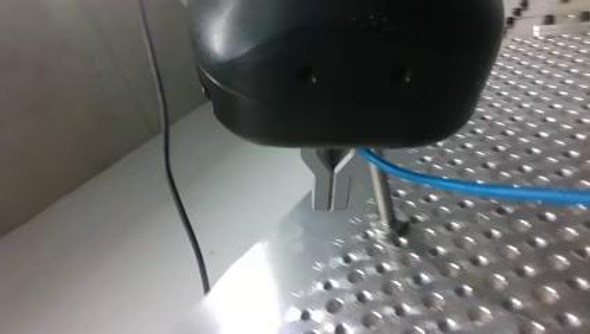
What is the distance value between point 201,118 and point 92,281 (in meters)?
1.36

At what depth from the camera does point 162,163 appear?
2222mm

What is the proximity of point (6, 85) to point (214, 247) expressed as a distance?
1350 mm

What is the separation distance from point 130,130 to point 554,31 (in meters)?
2.43

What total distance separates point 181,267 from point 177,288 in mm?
96

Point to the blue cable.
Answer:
(480, 187)

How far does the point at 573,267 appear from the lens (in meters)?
0.18

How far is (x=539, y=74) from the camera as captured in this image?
34.0 centimetres

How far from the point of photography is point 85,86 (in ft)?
7.41

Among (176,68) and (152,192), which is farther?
(176,68)

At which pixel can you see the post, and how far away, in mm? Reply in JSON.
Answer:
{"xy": [381, 202], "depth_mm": 223}

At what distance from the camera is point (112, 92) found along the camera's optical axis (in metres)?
2.38

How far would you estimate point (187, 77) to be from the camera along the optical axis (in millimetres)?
2776

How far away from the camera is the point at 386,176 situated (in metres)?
0.22

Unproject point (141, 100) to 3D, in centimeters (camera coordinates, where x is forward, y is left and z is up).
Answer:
(252.5, 94.4, 47.2)

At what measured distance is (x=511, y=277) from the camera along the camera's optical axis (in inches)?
7.37

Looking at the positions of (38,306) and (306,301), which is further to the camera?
(38,306)

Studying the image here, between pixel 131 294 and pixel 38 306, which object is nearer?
pixel 131 294

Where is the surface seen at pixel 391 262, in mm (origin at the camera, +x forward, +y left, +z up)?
(215, -47, -42)
